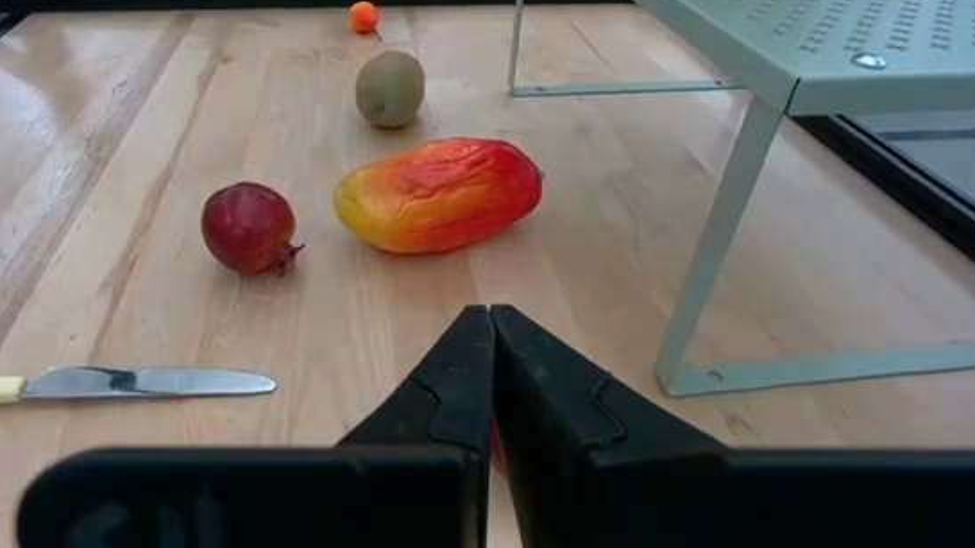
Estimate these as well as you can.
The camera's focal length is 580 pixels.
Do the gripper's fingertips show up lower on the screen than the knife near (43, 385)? no
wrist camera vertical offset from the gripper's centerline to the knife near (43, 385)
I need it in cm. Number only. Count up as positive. -10.0
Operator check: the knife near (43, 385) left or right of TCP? left
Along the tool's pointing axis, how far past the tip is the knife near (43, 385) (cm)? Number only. 11.7
